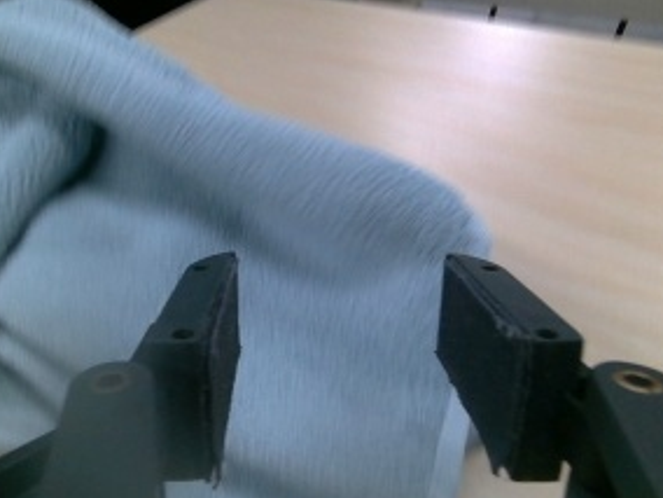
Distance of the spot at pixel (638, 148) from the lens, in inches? approximately 11.4 inches
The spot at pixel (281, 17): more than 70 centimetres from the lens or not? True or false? false
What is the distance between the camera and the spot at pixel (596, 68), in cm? approximately 35.5 centimetres
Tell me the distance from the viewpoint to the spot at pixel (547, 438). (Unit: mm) approximately 71 millimetres
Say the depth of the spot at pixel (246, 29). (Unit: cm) approximately 49.2 centimetres
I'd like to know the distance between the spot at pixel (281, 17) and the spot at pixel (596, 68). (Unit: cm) approximately 29.2 centimetres
